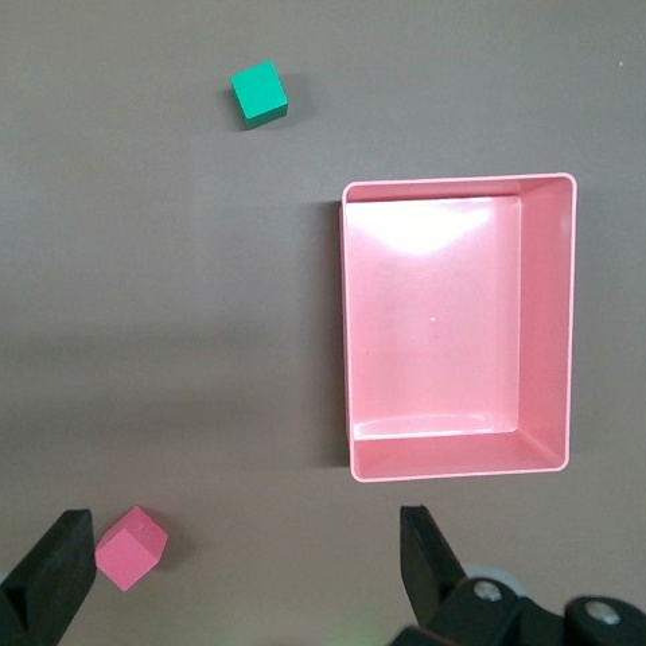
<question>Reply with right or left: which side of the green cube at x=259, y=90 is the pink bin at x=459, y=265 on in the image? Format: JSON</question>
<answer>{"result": "right"}</answer>
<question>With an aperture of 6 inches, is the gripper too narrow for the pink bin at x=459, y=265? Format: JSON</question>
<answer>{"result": true}</answer>
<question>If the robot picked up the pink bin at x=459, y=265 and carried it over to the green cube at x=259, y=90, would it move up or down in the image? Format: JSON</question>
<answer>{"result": "up"}</answer>
